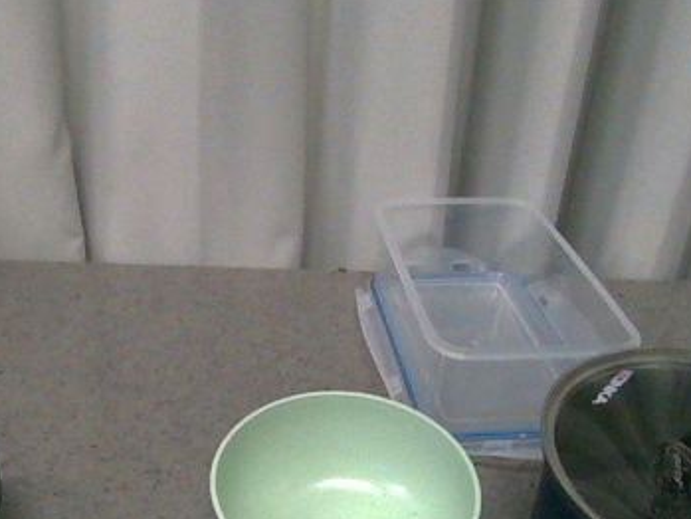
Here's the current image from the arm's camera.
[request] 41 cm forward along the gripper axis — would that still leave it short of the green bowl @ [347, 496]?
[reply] No
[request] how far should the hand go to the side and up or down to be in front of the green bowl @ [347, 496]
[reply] Just 4.9 cm right and 25.7 cm down.
